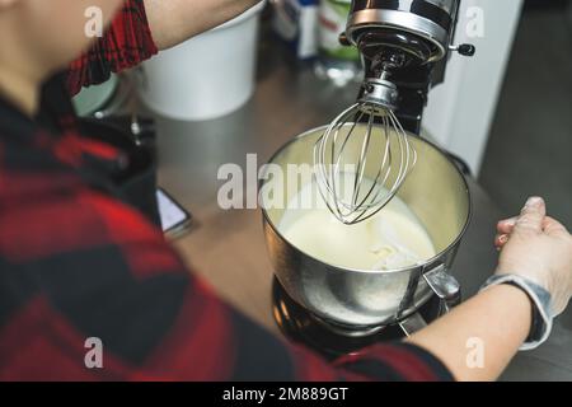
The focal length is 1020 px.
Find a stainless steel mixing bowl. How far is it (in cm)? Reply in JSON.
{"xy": [365, 285], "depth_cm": 99.3}
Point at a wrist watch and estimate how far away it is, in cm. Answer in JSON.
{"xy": [538, 307], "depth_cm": 96.0}
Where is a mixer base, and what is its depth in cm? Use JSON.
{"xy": [329, 331], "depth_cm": 114.9}
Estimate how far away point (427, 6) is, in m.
0.968
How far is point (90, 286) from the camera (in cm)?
78.5
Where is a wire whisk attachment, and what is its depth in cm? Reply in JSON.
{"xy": [364, 157], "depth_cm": 116.7}
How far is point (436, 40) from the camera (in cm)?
97.7
